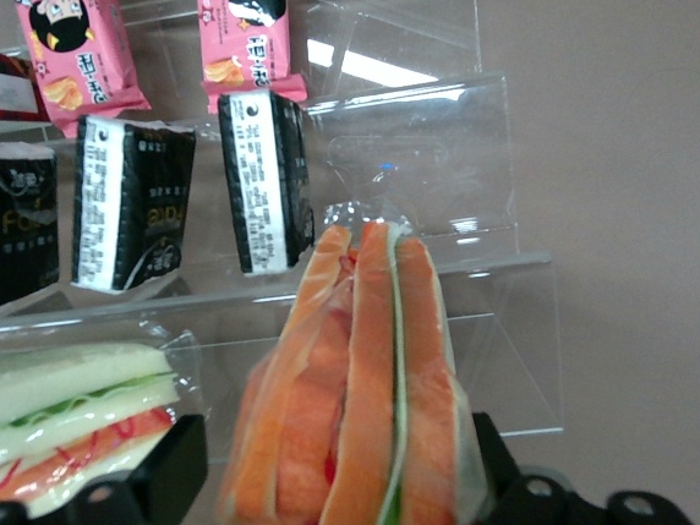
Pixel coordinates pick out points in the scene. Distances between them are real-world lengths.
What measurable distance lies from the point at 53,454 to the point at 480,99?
297mm

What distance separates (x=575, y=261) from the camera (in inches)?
12.78

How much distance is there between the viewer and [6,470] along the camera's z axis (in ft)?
0.550

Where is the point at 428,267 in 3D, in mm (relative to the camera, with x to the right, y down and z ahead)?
(27, 2, 161)

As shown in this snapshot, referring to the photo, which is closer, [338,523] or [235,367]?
[338,523]

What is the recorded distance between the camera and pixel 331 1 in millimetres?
306

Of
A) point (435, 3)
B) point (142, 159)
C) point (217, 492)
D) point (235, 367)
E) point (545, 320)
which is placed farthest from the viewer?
point (217, 492)

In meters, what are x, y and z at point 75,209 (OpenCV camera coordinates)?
(-0.118, -0.023, 0.206)

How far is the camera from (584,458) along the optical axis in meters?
0.353

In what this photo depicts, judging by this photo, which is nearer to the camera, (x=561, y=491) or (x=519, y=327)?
(x=561, y=491)

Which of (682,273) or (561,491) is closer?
(561,491)

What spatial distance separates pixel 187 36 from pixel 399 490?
318 mm

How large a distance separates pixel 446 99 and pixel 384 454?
0.263 m

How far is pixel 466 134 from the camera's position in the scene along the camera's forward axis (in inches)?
12.40

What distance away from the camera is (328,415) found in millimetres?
115

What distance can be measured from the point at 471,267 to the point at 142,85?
26.0 cm

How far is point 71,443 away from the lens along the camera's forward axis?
0.591 feet

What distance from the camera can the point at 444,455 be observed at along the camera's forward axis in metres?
0.102

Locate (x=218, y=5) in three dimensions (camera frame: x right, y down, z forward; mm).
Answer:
(-71, -139, 254)

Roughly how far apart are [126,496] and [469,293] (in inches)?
10.60

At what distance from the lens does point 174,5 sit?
314mm

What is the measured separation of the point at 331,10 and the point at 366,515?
0.304 m

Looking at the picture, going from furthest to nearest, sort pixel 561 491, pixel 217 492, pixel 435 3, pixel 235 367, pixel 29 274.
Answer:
1. pixel 217 492
2. pixel 235 367
3. pixel 435 3
4. pixel 29 274
5. pixel 561 491
